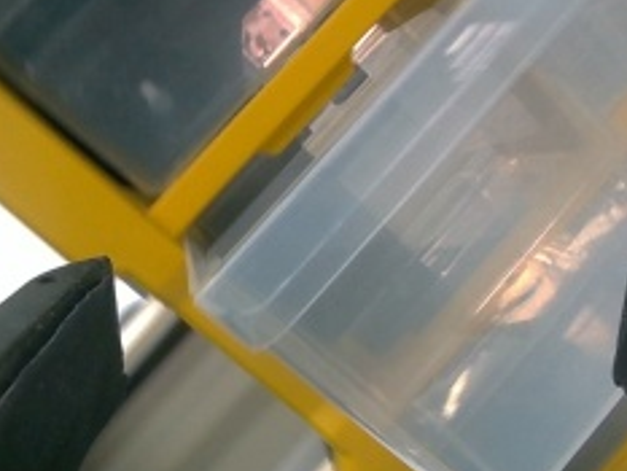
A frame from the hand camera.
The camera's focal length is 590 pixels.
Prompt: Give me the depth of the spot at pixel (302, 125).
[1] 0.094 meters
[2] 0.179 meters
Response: [2]

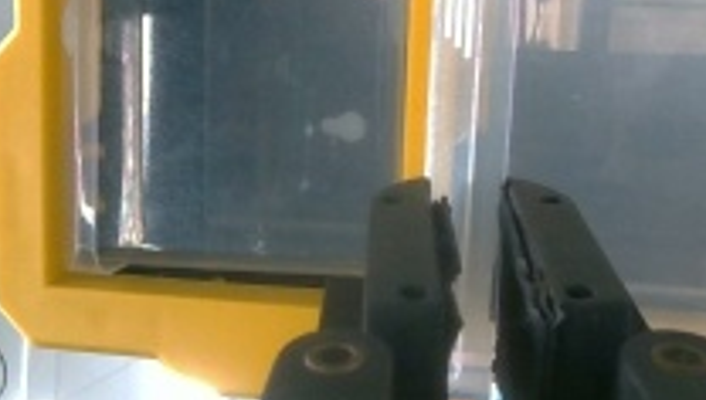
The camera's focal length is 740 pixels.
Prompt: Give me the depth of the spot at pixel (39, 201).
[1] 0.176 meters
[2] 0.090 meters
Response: [1]

